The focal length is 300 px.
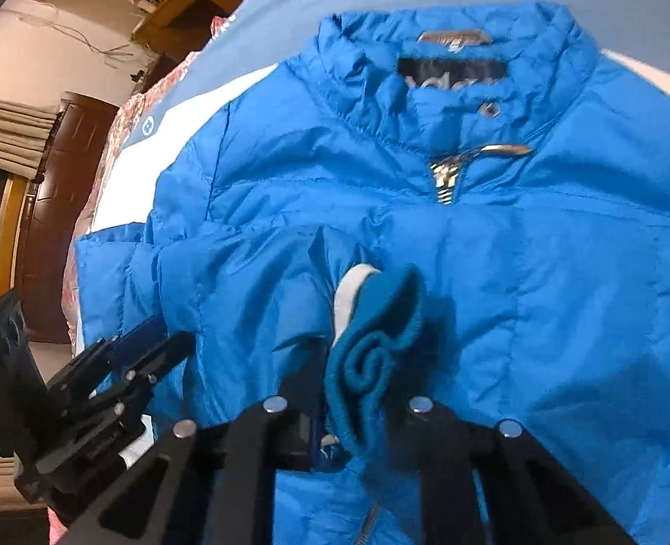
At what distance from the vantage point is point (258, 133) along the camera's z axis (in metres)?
0.181

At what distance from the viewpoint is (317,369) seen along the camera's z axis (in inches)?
3.64

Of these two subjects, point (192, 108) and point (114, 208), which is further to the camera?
point (114, 208)

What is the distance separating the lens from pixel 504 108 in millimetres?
116

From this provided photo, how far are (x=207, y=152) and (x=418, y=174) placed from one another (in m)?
0.169

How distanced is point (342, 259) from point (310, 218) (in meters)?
0.048

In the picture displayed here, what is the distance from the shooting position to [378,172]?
0.492 ft

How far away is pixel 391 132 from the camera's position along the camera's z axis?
14.5 cm

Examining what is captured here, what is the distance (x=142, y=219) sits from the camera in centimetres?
31.5

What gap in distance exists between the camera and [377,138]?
14.8cm

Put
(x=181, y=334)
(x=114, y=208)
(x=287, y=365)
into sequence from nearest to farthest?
(x=287, y=365), (x=181, y=334), (x=114, y=208)

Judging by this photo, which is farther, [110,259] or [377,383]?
[110,259]

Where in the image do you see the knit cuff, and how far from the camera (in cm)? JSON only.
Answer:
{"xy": [376, 342], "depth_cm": 9.4}

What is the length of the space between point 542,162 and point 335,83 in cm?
12.5

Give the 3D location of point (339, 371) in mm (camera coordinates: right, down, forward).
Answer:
(1, 31, 88)

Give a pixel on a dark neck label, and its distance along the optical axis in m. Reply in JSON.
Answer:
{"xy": [452, 71], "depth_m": 0.133}

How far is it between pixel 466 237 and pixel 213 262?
132 millimetres

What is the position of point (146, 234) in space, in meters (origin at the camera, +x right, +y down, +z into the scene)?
(-0.182, -0.037, 0.239)

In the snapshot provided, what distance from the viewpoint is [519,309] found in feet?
0.344
